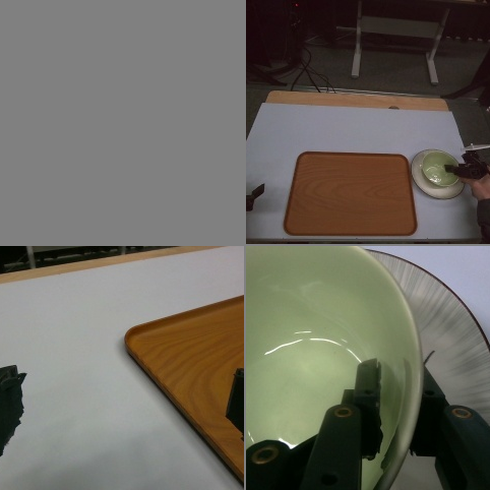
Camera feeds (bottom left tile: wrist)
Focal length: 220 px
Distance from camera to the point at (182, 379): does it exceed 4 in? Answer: Yes
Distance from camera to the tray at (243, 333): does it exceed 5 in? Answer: Yes
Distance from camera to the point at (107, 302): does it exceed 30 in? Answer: No
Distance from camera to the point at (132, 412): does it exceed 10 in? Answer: No
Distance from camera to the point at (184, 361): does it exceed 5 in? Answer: Yes
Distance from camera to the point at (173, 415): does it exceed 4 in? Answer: Yes
